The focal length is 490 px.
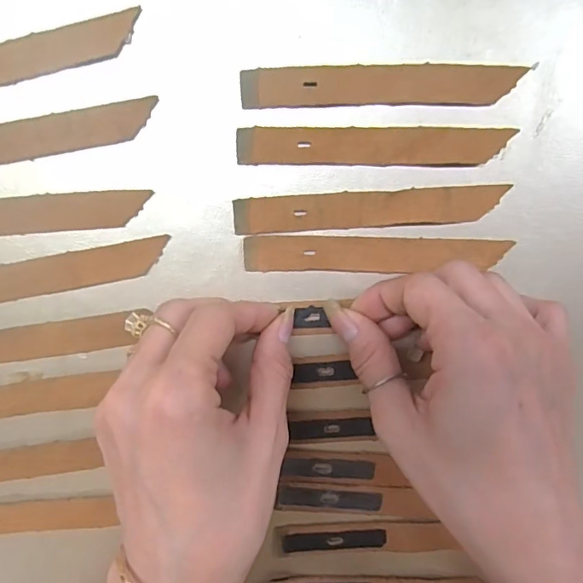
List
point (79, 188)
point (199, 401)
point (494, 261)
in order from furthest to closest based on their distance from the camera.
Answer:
point (494, 261)
point (79, 188)
point (199, 401)

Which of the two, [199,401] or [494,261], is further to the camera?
[494,261]

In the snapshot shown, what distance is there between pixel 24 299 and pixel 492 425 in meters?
0.21

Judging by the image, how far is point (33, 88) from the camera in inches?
8.34

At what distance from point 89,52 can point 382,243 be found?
0.16 metres

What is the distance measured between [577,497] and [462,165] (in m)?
0.14

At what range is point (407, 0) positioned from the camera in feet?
0.73

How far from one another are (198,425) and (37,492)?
0.429 ft

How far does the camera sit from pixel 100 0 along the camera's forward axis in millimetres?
209

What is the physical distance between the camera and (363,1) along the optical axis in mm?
222

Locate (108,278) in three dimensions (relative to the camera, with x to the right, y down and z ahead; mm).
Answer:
(-86, -6, 228)

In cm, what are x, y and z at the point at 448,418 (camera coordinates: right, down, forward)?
(5.7, 4.6, 18.0)

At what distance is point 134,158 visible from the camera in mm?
221

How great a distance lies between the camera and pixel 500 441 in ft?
0.57

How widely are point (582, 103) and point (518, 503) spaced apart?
182 millimetres

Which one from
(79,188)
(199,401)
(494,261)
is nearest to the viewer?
(199,401)

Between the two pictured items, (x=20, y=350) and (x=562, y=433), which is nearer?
(x=562, y=433)

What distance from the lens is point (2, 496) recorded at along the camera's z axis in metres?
0.24

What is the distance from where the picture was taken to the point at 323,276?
0.786ft

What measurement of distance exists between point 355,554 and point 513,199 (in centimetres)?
19.8

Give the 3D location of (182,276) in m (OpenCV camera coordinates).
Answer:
(-0.052, -0.007, 0.233)

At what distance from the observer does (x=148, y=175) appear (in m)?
0.22

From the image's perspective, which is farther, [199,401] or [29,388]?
[29,388]
